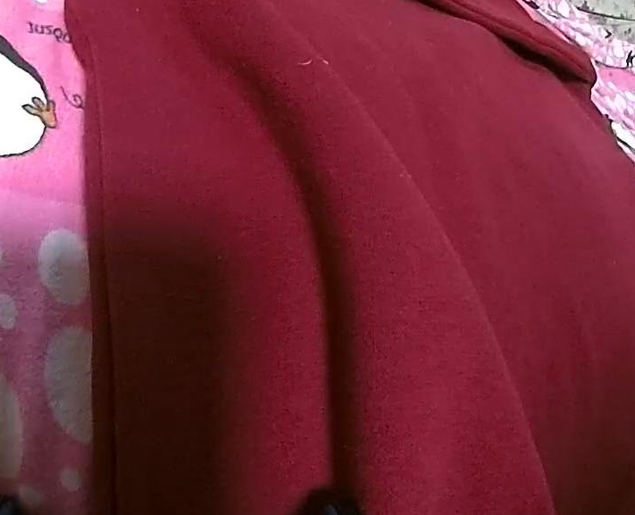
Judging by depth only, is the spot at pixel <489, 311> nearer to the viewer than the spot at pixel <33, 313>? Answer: nope
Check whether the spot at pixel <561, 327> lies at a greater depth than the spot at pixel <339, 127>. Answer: yep
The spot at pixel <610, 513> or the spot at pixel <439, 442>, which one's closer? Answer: the spot at pixel <439, 442>
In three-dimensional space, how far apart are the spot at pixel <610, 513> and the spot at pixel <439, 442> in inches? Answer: 4.9 inches
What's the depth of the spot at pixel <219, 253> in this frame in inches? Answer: 4.4 inches
